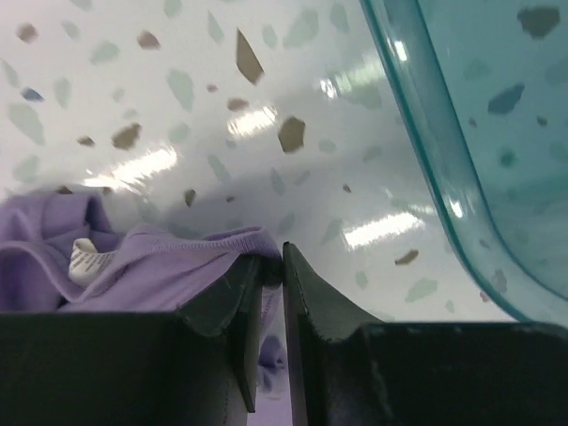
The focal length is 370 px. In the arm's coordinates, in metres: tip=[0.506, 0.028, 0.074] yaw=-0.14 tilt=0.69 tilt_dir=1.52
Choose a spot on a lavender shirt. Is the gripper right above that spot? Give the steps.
Lavender shirt: pixel (156, 267)
Going straight down, the gripper lands at: (271, 251)
Offset right in the picture ≈ -0.054 m
Offset up in the picture ≈ -0.014 m
Picture right, in the arm's axes = (cos(yaw), sin(yaw)) = (cos(-0.14), sin(-0.14)) = (0.990, -0.140)
Picture up, in the arm's axes = (-sin(yaw), cos(yaw)) = (0.140, 0.990)
Move = offset right × picture right + offset up × picture up = -0.054 × (0.990, -0.140) + (-0.014) × (0.140, 0.990) = (-0.055, -0.006) m
Target = tip + move = (0.506, 0.028) + (-0.055, -0.006) = (0.451, 0.022) m
Distance to move = √((-0.055)² + (-0.006)²) = 0.055 m
Lined up (within 0.02 m)? 0.055 ≥ 0.02, so no
